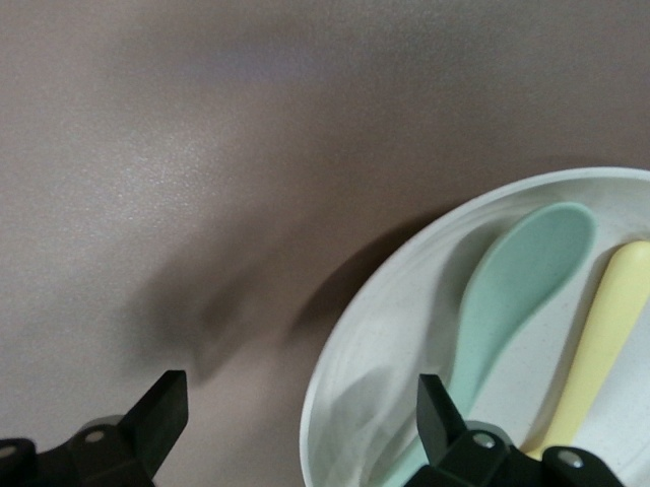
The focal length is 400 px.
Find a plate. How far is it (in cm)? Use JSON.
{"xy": [393, 335], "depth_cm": 16.0}
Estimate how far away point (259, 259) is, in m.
0.15
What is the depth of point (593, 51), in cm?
14.0
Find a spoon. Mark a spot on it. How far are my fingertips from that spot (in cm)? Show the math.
Where the fingertips would meet: pixel (303, 396), depth ≈ 16.4 cm
Spoon: pixel (533, 259), depth ≈ 14.1 cm
Ahead = object depth - fingertip depth = 14.1 - 16.4 = -2.3 cm
Right of the fingertips ≈ 8.4 cm
Down from the fingertips ≈ -5.8 cm
Total distance = √(ahead² + right² + down²) = √((-2.3)² + 8.4² + (-5.8)²) = 10.5 cm
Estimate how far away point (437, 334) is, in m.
0.16
